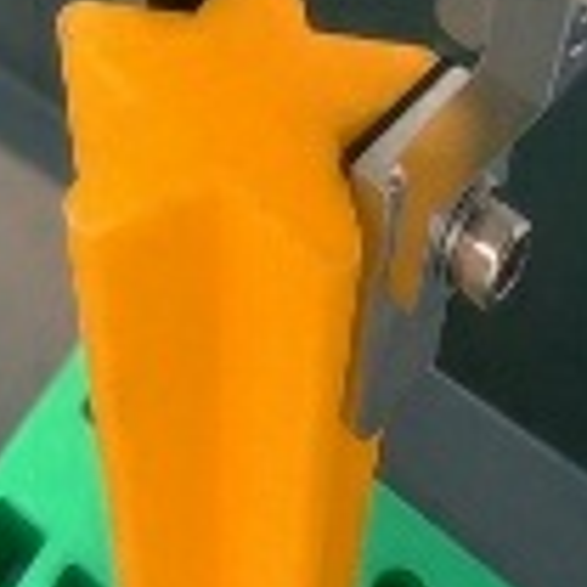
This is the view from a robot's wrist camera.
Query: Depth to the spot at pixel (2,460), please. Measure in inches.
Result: 14.4 inches
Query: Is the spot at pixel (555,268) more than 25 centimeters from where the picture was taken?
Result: yes
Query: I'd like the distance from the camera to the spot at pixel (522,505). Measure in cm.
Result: 43.4 centimeters
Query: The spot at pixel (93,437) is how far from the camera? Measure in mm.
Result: 373 millimeters
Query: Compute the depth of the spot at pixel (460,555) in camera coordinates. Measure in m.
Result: 0.365 meters
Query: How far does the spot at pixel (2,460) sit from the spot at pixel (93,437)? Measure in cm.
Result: 3.9 centimeters
